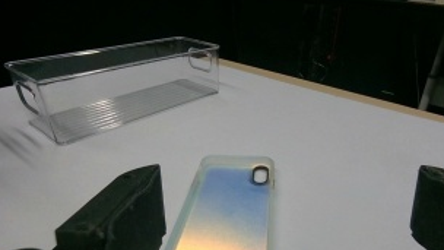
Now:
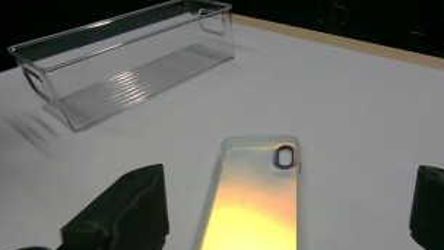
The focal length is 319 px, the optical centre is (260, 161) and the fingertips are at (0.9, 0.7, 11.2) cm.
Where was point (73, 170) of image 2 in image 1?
[54, 177]
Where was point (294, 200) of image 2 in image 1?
[267, 211]
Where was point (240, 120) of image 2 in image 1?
[220, 143]
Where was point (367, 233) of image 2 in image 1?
[335, 240]
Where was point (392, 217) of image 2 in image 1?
[359, 228]
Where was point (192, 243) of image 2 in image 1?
[166, 243]
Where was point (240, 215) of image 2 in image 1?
[215, 222]
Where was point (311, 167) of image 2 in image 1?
[284, 184]
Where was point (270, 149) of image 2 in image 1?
[247, 169]
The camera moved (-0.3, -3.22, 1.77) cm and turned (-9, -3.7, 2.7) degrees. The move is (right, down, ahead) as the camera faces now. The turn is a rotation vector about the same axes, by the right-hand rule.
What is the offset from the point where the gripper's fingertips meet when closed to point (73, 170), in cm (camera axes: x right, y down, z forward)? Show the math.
Same point in image 1: (54, 177)
Lens distortion: small
Corrected for the turn = (54, 177) rotated by (9, 3.7, -2.7) degrees = (81, 136)
Disparity in y = 136 − 170 = -34 px
Pixels from centre = 136 − 161 = -25 px
Depth = (focal length × move down − pixels from centre × move ahead) / disparity = (319 × (-3.22) − (-25) × 1.77) / (-34) = (-1027.18 − (-44.25)) / (-34) = -982.93 / (-34) = 28.9 cm
Right of the camera ≈ -17.1 cm
Down from the camera ≈ 0.8 cm
From the fingertips = (right, down, depth) − fingertips = (-17.1, 0.8, 28.9) − (0.9, 0.7, 11.2) = (-18.0, 0.1, 17.7) cm
Between the fingers? no
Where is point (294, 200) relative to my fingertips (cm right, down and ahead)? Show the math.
Same point in image 1: (267, 211)
Lens distortion: small
Corrected for the turn = (267, 211) rotated by (9, 3.7, -2.7) degrees = (289, 160)
Disparity in y = 160 − 200 = -40 px
Pixels from centre = 160 − 161 = -1 px
Depth = (focal length × move down − pixels from centre × move ahead) / disparity = (319 × (-3.22) − (-1) × 1.77) / (-40) = (-1027.18 − (-1.77)) / (-40) = -1025.41 / (-40) = 25.6 cm
Right of the camera = (x − centre x) × depth / focal length = (294 − 260) × 25.6 / 319 = 2.7 cm
Down from the camera = (y − centre y) × depth / focal length = (200 − 161) × 25.6 / 319 = 3.1 cm
From the fingertips = (right, down, depth) − fingertips = (2.7, 3.1, 25.6) − (0.9, 0.7, 11.2) = (1.8, 2.4, 14.4) cm
Between the fingers? no
